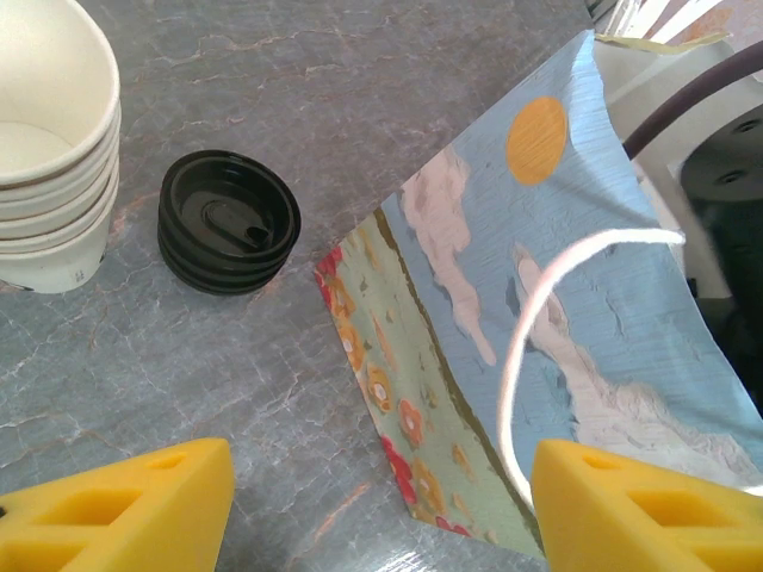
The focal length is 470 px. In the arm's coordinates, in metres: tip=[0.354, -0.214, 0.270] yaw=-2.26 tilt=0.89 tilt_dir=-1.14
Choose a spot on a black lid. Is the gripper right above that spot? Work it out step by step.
Black lid: pixel (229, 215)
Where the gripper would land: (204, 448)
Error right in the picture ≈ -0.006 m (measured parallel to the ground, though from here the point appears right of the landing spot)
Error up in the picture ≈ 0.148 m
Picture right, in the arm's axes = (cos(yaw), sin(yaw)) = (cos(-2.26), sin(-2.26)) = (-0.636, -0.772)
Picture up, in the arm's axes = (-sin(yaw), cos(yaw)) = (0.772, -0.636)
Move = error right · picture right + error up · picture up = -0.006 · (-0.636, -0.772) + 0.148 · (0.772, -0.636) = (0.118, -0.089) m
Target = tip + move = (0.354, -0.214) + (0.118, -0.089) = (0.472, -0.303) m
Length of the move = √(0.118² + (-0.089)²) = 0.148 m
Lined up (within 0.02 m)? 0.148 ≥ 0.02, so no
